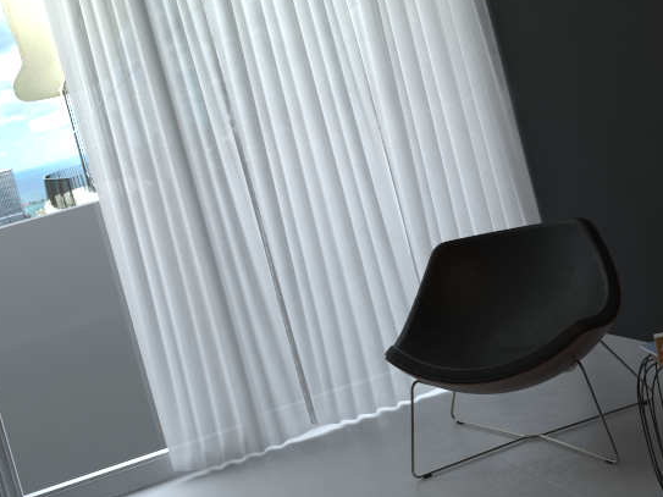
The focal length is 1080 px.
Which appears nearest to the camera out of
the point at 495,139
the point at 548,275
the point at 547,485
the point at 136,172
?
the point at 547,485

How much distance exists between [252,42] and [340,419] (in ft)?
5.31

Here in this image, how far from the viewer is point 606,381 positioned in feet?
14.1

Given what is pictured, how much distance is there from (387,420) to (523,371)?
1162mm

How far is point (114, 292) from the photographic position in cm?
438

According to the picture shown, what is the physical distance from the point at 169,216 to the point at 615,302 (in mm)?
1758

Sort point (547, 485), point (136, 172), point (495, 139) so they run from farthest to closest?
point (495, 139), point (136, 172), point (547, 485)

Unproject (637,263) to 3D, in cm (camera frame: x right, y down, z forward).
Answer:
(116, 5, 423)

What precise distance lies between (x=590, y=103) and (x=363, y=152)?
92cm

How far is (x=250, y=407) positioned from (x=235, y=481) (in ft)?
1.12

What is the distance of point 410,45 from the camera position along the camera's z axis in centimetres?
457

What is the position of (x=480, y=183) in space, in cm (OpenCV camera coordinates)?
(64, -28, 469)

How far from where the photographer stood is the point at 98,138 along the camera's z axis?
425cm

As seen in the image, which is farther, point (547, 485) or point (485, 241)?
point (485, 241)

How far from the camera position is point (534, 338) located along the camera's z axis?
3.91 meters

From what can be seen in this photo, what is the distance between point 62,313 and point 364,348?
127 cm

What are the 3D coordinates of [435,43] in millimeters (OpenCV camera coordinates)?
(444, -882, 4646)

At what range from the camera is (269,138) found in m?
4.43

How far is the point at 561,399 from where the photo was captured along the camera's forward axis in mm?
4222

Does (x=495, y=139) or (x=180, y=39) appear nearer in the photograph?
(x=180, y=39)

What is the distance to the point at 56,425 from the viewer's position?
14.2 ft

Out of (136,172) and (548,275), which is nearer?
(548,275)

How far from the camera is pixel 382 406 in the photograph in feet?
15.3
